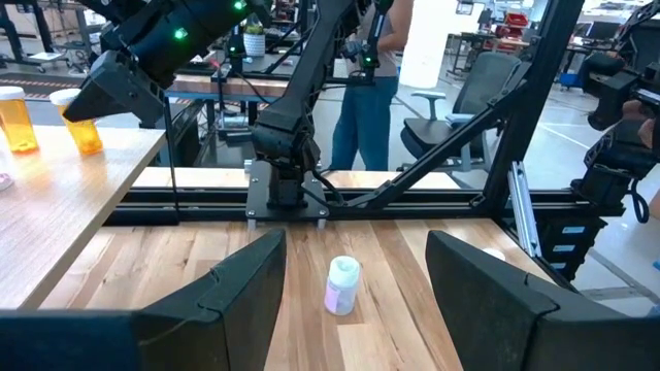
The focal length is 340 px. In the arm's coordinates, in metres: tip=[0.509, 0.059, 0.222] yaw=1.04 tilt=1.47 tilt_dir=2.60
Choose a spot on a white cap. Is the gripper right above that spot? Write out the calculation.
White cap: at (17, 92)
Where the gripper would land: below the image
Gap right in the image: about -0.308 m
Gap up in the image: about 0.232 m
Image right, in the arm's axes = (cos(yaw), sin(yaw)) = (cos(1.04), sin(1.04)) = (0.506, 0.862)
Image up, in the arm's axes = (-sin(yaw), cos(yaw)) = (-0.862, 0.506)
Move = gap right * image right + gap up * image up = -0.308 * (0.506, 0.862) + 0.232 * (-0.862, 0.506) = (-0.356, -0.148) m
Goal = tip + move = (0.509, 0.059) + (-0.356, -0.148) = (0.153, -0.089) m
Length of the move = sqrt((-0.356)^2 + (-0.148)^2) = 0.386 m
Lined up (within 0.02 m)? 0.386 >= 0.02, so no
